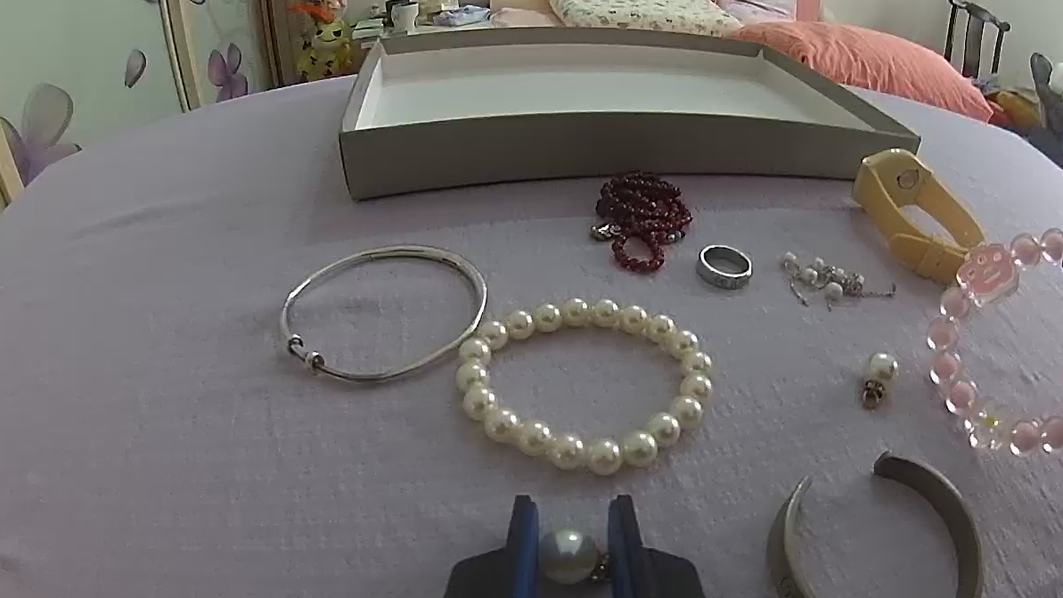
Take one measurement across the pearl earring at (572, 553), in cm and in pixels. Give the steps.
Real size ≈ 1.3 cm
Edge pixels: (572, 528), (572, 585)
Apparent size = 585 − 528 = 57 px
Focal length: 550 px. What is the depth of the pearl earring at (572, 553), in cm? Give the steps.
Distance from the camera = focal length × real size ÷ apparent size = 550 × 1.3 ÷ 57 = 12.5 cm
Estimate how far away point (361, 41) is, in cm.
153.3
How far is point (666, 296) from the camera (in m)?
0.194
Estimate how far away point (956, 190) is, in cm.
30.8
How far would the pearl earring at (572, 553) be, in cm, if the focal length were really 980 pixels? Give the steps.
Distance from the camera = focal length × real size ÷ apparent size = 980 × 1.3 ÷ 57 = 22.4 cm
